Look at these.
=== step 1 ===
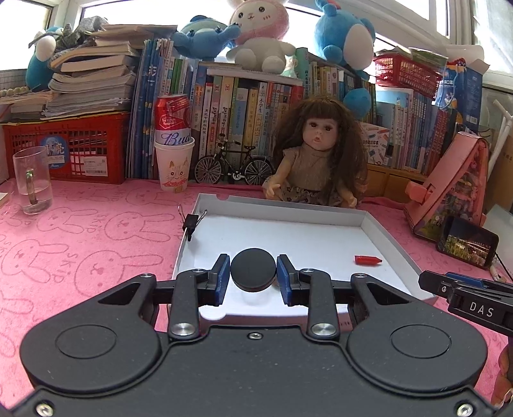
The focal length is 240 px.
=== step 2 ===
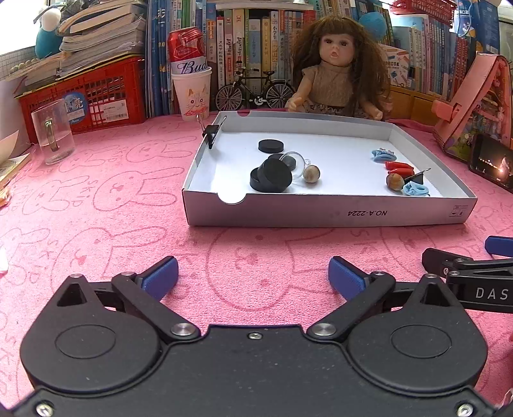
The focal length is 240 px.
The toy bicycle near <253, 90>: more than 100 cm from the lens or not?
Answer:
No.
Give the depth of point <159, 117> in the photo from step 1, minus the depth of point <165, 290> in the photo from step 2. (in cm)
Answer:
25.0 cm.
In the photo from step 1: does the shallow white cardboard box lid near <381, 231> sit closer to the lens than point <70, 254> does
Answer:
No.
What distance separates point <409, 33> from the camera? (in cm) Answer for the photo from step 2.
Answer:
38.5 cm.
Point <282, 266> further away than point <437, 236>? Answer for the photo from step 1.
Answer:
No.
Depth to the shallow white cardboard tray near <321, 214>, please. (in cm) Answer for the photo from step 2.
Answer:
18.3 cm.
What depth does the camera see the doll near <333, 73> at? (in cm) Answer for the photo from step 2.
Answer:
38.0 cm.
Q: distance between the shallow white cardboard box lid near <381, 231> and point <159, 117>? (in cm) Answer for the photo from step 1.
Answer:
42.5 cm.
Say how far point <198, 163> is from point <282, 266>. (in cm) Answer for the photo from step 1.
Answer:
42.4 cm.
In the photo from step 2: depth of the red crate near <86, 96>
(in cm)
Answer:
39.7 cm.
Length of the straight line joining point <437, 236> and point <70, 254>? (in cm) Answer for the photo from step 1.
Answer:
64.5 cm.
